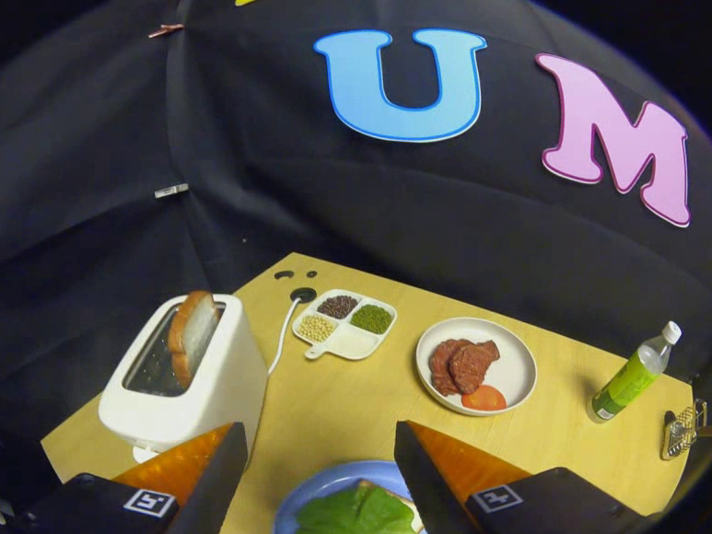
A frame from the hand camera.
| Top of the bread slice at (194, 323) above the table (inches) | 9 |
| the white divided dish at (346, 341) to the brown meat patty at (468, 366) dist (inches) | 8 |
